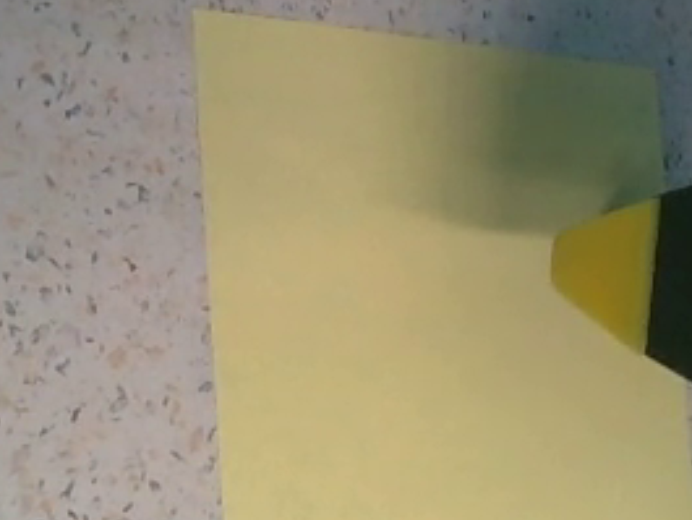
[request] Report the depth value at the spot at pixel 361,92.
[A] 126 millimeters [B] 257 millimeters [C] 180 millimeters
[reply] [B]
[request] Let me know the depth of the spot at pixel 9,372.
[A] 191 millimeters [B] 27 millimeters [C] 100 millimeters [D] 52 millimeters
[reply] [A]
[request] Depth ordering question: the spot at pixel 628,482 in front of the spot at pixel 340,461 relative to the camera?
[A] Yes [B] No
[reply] [B]
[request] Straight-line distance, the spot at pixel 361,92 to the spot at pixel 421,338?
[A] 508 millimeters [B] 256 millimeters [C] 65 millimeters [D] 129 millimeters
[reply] [C]
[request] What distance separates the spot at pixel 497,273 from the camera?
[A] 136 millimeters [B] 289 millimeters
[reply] [B]
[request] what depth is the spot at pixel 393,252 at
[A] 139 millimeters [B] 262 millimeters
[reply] [B]
